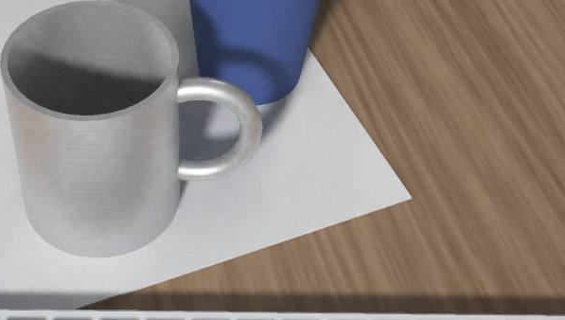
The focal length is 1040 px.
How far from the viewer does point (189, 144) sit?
519mm

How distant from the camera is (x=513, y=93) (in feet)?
1.84

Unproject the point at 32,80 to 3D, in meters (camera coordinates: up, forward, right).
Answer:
(0.035, 0.458, -0.111)

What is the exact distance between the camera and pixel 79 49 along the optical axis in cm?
46.6

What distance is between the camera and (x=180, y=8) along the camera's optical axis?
0.59 metres

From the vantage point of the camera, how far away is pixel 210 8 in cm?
49.1

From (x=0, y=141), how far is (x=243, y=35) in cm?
13.2

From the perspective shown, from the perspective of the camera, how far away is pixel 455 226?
49.8 centimetres

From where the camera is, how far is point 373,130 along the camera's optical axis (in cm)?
53.6

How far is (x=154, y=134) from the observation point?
0.43 m

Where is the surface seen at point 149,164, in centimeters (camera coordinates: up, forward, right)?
(-0.2, 43.7, -5.6)

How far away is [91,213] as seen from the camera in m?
0.45

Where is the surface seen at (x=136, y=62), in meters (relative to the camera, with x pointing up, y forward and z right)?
(0.044, 0.469, -0.066)
